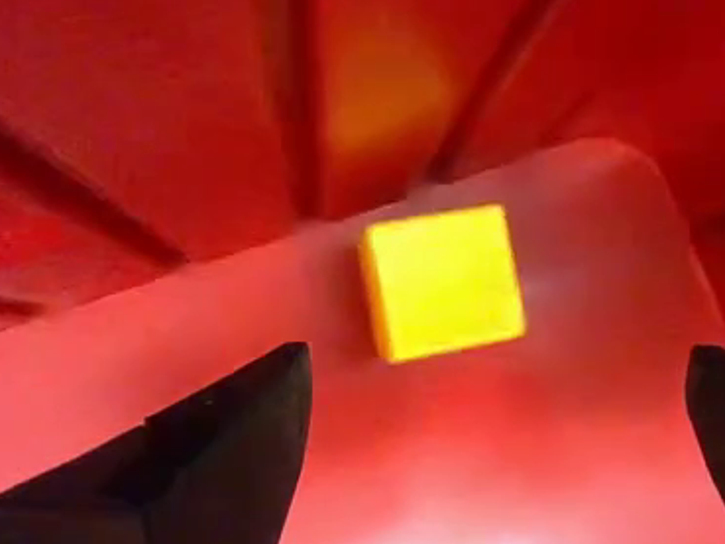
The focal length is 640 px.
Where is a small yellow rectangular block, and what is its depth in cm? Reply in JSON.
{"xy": [435, 258], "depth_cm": 13.5}
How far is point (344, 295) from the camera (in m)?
0.16
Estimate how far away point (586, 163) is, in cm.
17.5
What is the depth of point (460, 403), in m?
0.16
